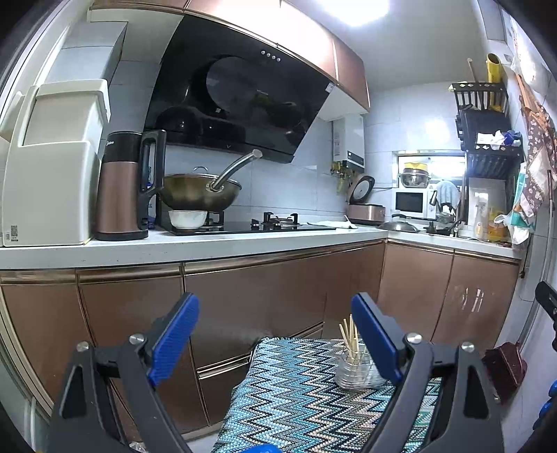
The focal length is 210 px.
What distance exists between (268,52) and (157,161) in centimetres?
75.6

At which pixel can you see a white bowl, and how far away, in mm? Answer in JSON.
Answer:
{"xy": [188, 219], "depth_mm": 538}

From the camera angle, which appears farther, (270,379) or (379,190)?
(379,190)

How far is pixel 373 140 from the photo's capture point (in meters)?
1.741

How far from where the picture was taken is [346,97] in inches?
44.05

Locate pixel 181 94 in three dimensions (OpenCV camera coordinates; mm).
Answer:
(-389, -579, 683)

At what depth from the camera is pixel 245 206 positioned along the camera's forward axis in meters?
1.213

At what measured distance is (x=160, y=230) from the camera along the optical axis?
60.6 cm

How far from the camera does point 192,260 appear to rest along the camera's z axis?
1.557ft

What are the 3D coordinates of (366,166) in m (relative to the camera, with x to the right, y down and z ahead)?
(0.864, -0.654, 1.824)

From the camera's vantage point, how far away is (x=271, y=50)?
70.2 cm

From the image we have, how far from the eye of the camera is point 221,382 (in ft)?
1.818

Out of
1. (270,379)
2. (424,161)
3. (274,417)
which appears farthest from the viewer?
(424,161)

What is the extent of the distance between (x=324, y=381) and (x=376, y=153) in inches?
75.02

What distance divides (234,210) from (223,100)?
60.9 cm

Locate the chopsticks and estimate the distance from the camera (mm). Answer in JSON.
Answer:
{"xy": [349, 335], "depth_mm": 440}

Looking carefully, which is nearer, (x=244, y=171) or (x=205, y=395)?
(x=205, y=395)

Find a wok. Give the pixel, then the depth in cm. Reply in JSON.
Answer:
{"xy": [200, 191], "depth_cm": 63.4}

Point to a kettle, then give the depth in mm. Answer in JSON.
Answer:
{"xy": [125, 187], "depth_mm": 395}

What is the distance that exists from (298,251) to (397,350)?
2.066ft

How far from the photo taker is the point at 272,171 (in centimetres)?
130.4
